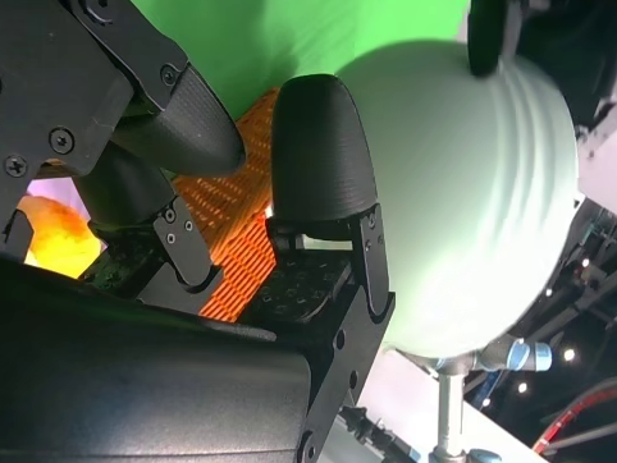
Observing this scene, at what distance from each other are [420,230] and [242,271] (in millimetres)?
299

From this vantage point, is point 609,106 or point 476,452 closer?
point 609,106

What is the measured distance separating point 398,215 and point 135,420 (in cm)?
19.9

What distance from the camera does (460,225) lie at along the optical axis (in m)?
0.23

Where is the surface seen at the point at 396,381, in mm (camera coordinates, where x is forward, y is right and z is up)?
(2098, 375, -641)

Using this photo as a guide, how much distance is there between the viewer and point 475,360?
4.761 ft

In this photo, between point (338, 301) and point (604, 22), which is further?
point (604, 22)

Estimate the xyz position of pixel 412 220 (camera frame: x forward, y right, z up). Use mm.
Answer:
(239, 50, 5)

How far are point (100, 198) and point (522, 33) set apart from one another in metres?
0.28

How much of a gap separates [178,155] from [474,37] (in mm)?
221

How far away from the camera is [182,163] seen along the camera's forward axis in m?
0.10

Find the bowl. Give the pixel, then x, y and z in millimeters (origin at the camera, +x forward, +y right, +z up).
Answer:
(480,188), at (232, 81, 20)

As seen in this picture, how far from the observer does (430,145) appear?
24.1cm

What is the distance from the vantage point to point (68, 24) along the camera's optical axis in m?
0.07

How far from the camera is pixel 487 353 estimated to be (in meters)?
1.28

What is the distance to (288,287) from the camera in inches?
4.36

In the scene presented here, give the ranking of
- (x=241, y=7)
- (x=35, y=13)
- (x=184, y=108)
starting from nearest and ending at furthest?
(x=35, y=13) < (x=184, y=108) < (x=241, y=7)

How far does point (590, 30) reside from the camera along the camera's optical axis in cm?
27.7
